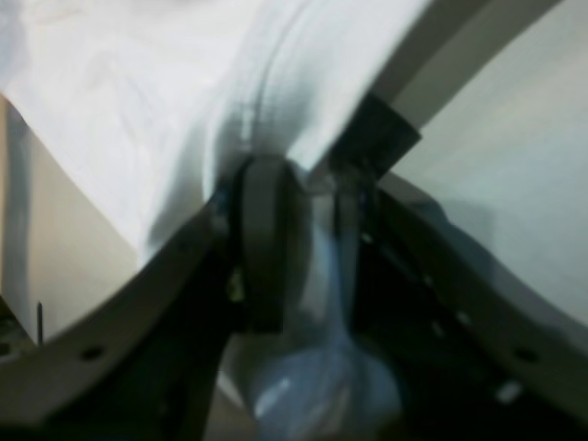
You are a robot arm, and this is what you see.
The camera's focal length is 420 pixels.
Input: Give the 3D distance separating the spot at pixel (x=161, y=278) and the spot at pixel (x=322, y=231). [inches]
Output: ~1.4 in
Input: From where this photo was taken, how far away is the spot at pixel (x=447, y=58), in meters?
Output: ~0.102 m
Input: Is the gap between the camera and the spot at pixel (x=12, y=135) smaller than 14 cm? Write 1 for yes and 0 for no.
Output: 0
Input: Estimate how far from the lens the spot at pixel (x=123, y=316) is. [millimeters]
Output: ~68 mm
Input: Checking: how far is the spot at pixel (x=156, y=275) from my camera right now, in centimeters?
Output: ~7.7 cm
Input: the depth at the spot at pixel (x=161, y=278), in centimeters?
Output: ~7.6 cm
